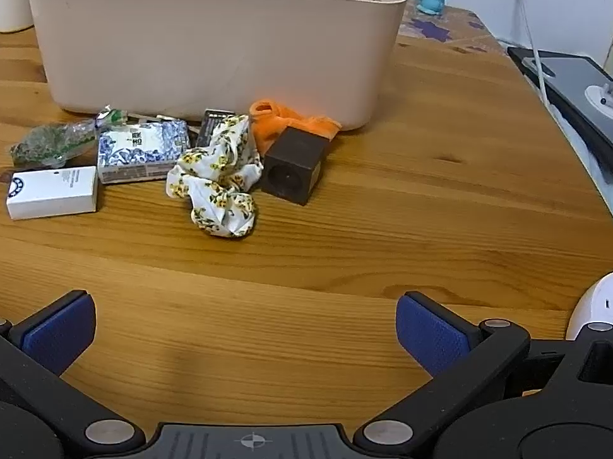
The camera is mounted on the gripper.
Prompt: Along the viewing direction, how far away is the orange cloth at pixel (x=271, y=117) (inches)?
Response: 13.3 inches

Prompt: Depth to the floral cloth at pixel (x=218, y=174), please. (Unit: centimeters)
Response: 28.3 centimeters

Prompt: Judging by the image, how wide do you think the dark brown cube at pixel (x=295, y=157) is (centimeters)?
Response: 3.7 centimeters

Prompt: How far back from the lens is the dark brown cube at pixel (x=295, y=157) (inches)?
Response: 12.0 inches

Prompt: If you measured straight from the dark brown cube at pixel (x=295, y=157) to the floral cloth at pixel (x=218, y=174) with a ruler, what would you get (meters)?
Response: 0.054 meters

